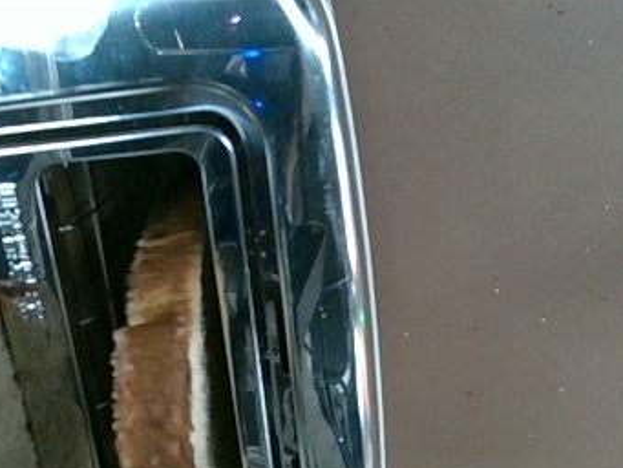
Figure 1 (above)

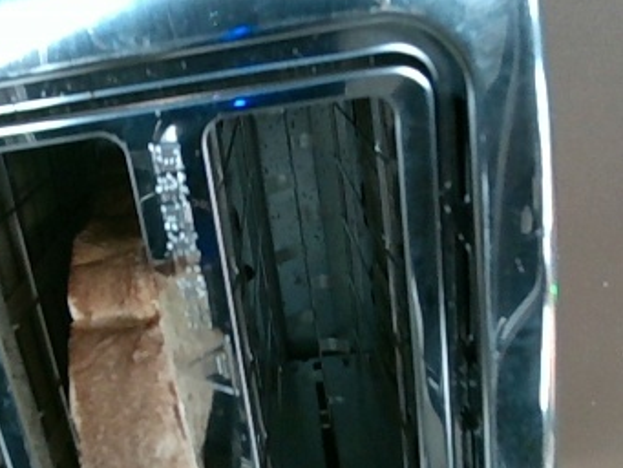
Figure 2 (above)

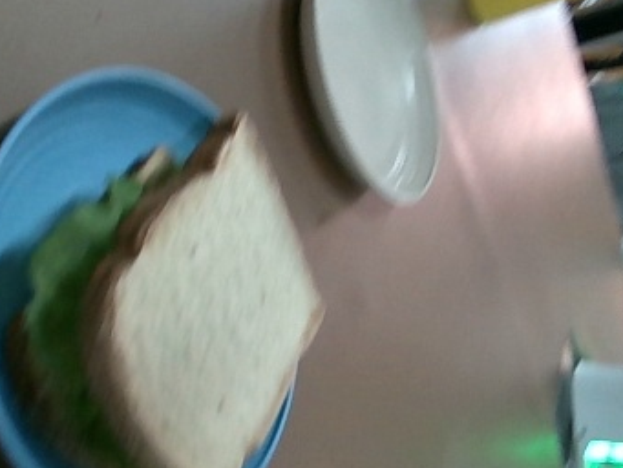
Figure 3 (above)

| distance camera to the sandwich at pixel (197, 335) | 25.6 centimetres |
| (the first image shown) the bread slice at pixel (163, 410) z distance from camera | 12.6 centimetres |
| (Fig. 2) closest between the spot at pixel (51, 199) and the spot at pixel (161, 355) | the spot at pixel (161, 355) |
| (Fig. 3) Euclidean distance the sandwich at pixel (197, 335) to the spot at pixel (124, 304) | 3.8 centimetres |
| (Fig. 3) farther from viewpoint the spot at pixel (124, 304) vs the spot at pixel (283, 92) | the spot at pixel (283, 92) |
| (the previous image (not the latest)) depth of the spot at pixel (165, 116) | 12.9 centimetres |
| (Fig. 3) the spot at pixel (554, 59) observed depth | 127.9 centimetres |
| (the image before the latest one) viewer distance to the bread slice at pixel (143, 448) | 11.5 centimetres |
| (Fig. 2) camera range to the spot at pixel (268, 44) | 12.6 centimetres |
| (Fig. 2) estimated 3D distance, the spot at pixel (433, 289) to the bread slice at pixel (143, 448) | 6.7 centimetres |
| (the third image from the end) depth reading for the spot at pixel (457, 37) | 31.4 centimetres |
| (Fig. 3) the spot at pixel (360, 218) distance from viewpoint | 53.0 centimetres |
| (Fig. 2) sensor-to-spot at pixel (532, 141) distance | 14.0 centimetres |
